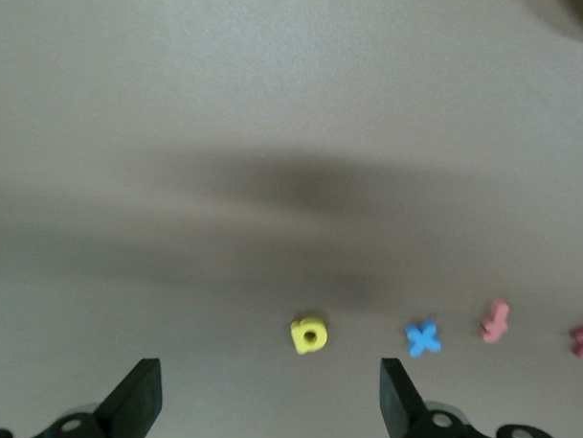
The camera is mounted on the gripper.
Operator: Looking at this photo, is the surface at (300, 403) or the surface at (351, 56) farther from where the picture was taken?
Robot: the surface at (300, 403)
Operator: The surface at (309, 223) to the surface at (413, 27), how far?
Robot: 13.5 centimeters
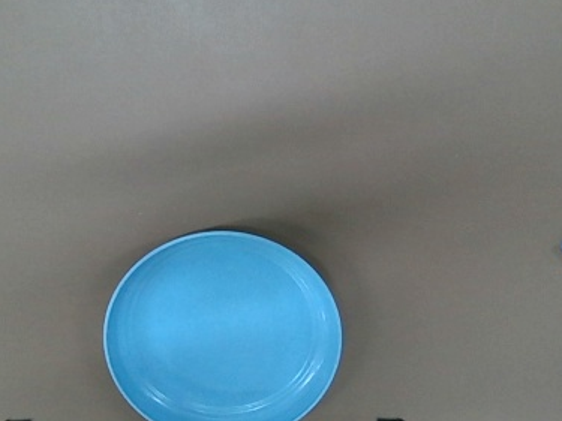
Operator: Looking at this photo, is the surface at (77, 24) or the surface at (529, 194) farther from where the picture was taken?
Robot: the surface at (529, 194)
Operator: The surface at (242, 99) to the surface at (354, 45), how far?
Robot: 9.5 centimeters
